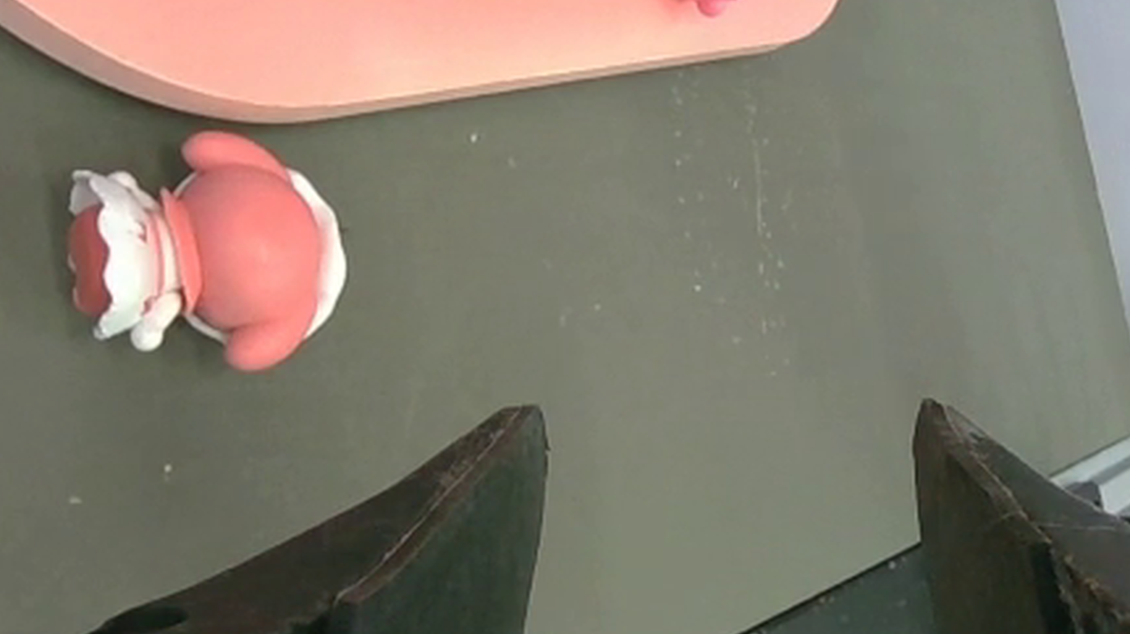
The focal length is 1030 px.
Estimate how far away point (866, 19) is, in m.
0.55
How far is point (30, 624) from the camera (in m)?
0.22
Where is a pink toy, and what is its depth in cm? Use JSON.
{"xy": [237, 250], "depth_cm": 24.1}
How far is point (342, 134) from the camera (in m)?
0.30
